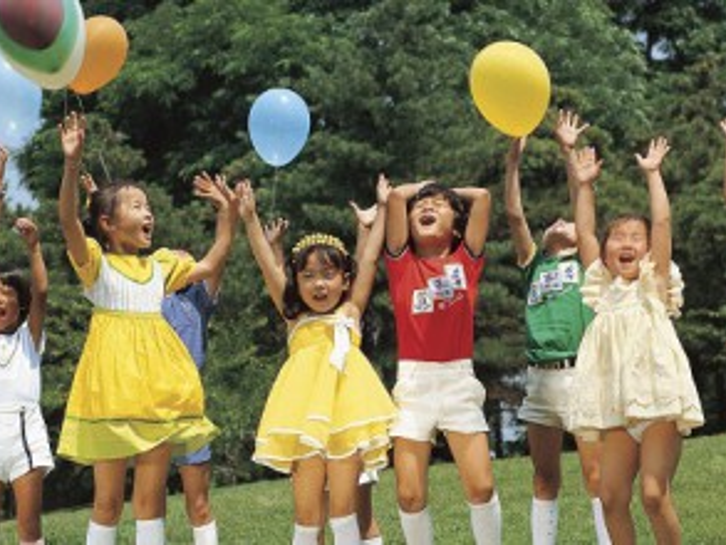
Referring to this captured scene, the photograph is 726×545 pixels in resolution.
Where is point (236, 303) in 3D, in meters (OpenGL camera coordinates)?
(-1.90, -0.47, -29.30)

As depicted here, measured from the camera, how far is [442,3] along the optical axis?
3387cm

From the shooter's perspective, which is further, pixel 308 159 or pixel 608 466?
pixel 308 159

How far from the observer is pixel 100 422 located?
28.1ft

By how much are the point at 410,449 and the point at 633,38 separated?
30.8 meters

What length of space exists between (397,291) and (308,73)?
25465 mm

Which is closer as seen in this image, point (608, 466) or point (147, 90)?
point (608, 466)

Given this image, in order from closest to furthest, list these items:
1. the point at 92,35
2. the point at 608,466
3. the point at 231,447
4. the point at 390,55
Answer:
the point at 608,466 < the point at 92,35 < the point at 231,447 < the point at 390,55

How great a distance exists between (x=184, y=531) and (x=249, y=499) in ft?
15.1

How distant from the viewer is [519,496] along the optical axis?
18.1 m

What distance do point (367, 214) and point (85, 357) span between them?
1652mm

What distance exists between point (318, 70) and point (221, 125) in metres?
4.38

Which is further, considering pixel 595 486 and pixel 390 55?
pixel 390 55

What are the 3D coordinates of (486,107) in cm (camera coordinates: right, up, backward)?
(61, 81, -966)

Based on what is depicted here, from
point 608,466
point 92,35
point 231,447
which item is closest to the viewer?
point 608,466

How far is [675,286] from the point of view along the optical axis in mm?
8681

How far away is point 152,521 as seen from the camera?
338 inches

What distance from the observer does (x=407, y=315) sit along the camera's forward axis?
883cm

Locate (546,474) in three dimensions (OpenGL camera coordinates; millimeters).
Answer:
(882, -972, -9423)

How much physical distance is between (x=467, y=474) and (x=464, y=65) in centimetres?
2474

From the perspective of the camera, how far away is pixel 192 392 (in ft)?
28.6

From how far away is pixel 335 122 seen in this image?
32252 mm

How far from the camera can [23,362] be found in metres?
9.62
